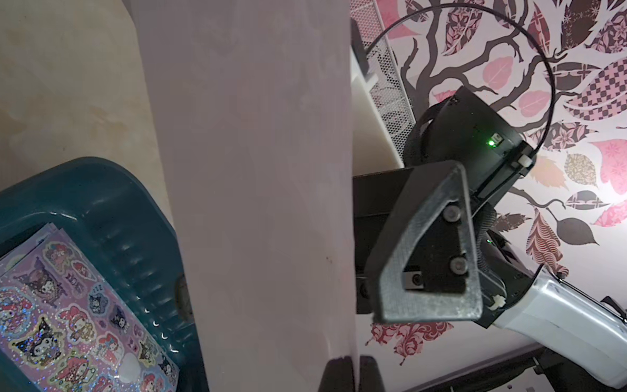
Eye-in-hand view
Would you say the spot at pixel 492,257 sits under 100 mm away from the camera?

No.

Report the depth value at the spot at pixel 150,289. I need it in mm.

372

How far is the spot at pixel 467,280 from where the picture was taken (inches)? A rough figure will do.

6

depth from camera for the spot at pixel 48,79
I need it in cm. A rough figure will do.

37

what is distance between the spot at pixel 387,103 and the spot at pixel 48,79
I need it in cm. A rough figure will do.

47

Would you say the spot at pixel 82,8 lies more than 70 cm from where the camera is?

No.

